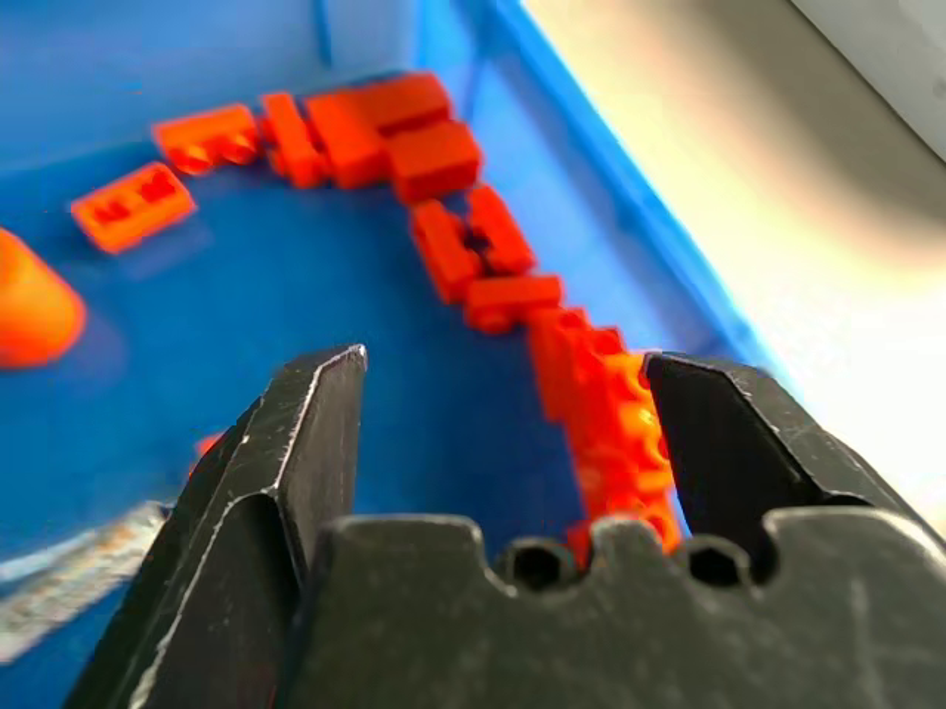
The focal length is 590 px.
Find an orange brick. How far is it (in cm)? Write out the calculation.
Pixel: (150, 200)
Edge pixels: (85, 233), (182, 184)
Apparent size = √((182 - 85)² + (233 - 184)²) = 109 px
Actual size ≈ 3.3 cm
Distance from the camera = focal length · actual size / apparent size = 590 · 3.3 / 109 = 17.9 cm
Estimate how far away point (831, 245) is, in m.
0.215
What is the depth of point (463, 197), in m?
0.212
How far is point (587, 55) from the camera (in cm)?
23.4
